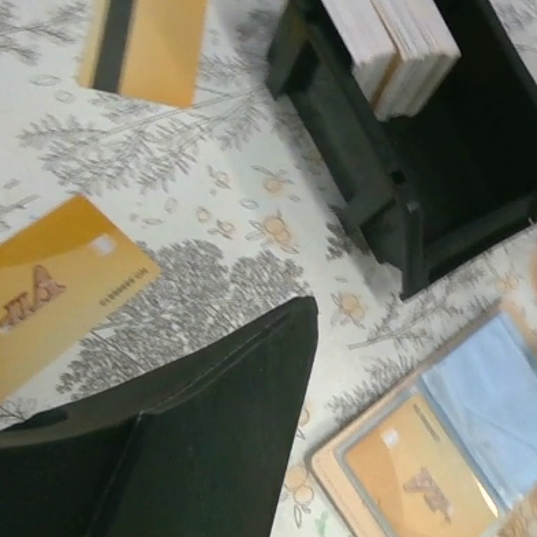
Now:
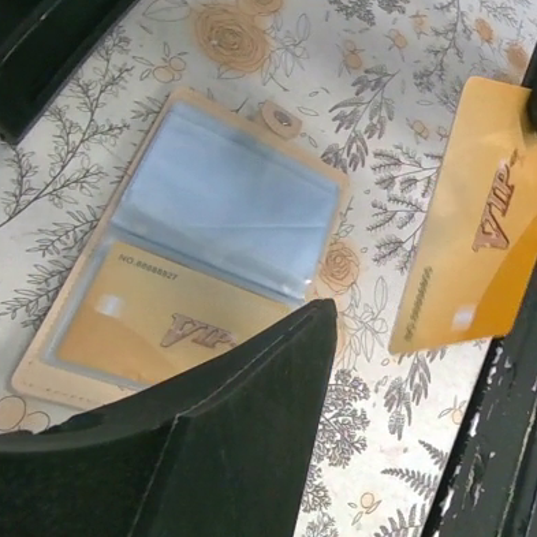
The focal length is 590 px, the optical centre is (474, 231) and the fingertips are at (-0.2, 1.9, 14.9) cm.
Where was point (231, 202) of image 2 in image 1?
[502, 402]
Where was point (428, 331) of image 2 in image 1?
out of view
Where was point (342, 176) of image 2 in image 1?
out of view
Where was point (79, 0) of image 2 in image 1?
[484, 227]
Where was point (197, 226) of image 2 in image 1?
[469, 408]
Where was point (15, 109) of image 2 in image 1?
[419, 280]
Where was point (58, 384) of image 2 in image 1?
[332, 476]
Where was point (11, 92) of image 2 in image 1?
[422, 267]
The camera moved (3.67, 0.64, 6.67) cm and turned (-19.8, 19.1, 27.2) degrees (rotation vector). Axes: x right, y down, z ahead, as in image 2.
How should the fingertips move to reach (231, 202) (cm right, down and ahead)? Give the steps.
In image 1: (502, 402)
Lens distortion: small
Without the rotation = (502, 402) rotated by (19.8, -19.1, -27.2) degrees = (337, 216)
Parallax in x = 337 - 231 = 106 px
Pixels from centre = 337 - 474 = -137 px
Depth = (focal length × move right - pixels from centre × move ahead) / parallax = (590 × 3.67 - (-137) × 6.67) / 106 = (2165.3 - (-913.79)) / 106 = 3079.09 / 106 = 29.0 cm
Right of the camera = (x - centre x) × depth / focal length = (231 - 474) × 29.0 / 590 = -11.9 cm
Down from the camera = (y - centre y) × depth / focal length = (202 - 231) × 29.0 / 590 = -1.4 cm
From the fingertips = (right, down, depth) - fingertips = (-11.9, -1.4, 29.0) - (-0.2, 1.9, 14.9) = (-11.7, -3.3, 14.1) cm
Would closing now pinch that exact spot? no
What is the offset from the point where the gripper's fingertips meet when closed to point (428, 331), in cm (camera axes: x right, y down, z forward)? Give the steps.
In image 1: out of view, so can't triangulate
Depth ≈ 17.5 cm
Right of the camera = (x - centre x) × depth / focal length = (428 - 474) × 17.5 / 590 = -1.4 cm
Down from the camera = (y - centre y) × depth / focal length = (331 - 231) × 17.5 / 590 = 3.0 cm
From the fingertips = (right, down, depth) - fingertips = (-1.4, 3.0, 17.5) - (-0.2, 1.9, 14.9) = (-1.2, 1.1, 2.6) cm
Would closing now pinch that exact spot? no
